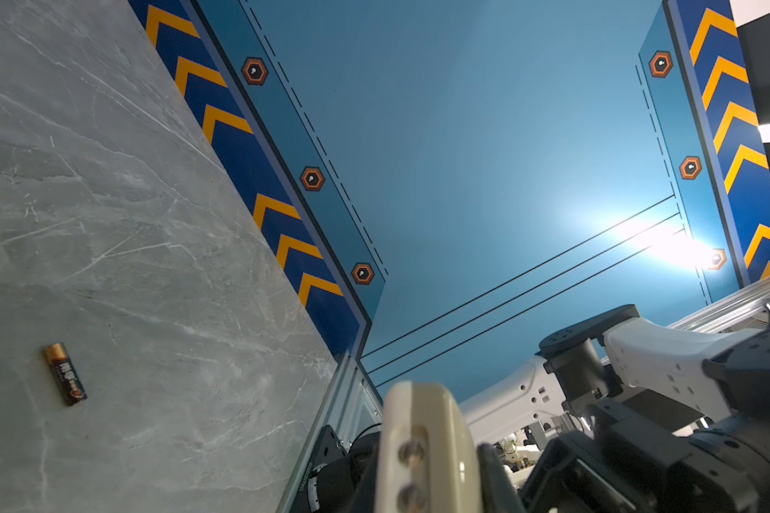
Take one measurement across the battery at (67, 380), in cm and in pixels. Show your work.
True size ≈ 4.3 cm
Edges: (52, 344), (77, 402)
Apparent size = √((77 - 52)² + (402 - 344)²) = 63 px
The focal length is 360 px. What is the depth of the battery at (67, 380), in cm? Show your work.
Depth = focal length × true size / apparent size = 360 × 4.3 / 63 = 24.6 cm
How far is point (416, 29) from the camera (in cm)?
63.5
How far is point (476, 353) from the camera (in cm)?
78.2
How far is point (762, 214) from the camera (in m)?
0.734
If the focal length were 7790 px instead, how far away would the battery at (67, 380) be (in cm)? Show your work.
Depth = focal length × true size / apparent size = 7790 × 4.3 / 63 = 531.7 cm
